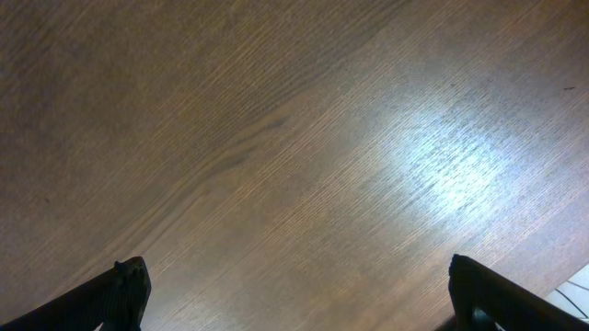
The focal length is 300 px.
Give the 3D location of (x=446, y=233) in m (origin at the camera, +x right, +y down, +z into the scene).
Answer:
(0.168, 0.075, 0.323)

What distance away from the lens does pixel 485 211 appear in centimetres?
32.1

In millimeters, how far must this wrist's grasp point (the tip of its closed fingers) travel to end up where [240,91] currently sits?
196

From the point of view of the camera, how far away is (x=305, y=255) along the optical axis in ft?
1.01

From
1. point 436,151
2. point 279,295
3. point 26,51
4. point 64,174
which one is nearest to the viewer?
point 26,51

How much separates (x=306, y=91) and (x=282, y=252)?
0.529 feet

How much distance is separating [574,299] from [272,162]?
0.42 metres

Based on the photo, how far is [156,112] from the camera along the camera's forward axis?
0.26 m

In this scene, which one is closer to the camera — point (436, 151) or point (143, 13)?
point (143, 13)

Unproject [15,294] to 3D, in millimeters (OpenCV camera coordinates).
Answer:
(-263, 124, 282)

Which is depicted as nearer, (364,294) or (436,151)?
(436,151)

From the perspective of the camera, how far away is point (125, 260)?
0.940 ft

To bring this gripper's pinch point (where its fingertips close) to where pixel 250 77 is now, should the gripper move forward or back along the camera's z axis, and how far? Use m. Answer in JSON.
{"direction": "forward", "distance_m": 0.161}

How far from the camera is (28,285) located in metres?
0.28

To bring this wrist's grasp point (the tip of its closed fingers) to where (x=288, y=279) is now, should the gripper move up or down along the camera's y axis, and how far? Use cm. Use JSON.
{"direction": "down", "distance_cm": 8.7}

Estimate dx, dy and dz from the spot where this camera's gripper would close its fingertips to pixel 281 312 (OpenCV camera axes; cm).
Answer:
(-1.1, 12.6, 22.9)

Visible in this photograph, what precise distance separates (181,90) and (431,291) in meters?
0.34

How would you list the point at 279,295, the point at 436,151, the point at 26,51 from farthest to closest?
the point at 279,295 → the point at 436,151 → the point at 26,51

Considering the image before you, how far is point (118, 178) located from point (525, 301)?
0.29 m

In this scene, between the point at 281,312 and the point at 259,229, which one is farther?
the point at 281,312

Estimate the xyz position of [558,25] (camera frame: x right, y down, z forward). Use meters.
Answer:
(0.248, -0.130, 0.276)

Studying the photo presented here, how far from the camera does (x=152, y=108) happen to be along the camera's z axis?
253 mm

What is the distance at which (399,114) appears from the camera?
281mm

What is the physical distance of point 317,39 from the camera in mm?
254

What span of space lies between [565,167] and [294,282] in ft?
1.04

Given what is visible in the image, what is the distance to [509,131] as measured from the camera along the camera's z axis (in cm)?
29.9

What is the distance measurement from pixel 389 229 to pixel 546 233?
19.1 cm
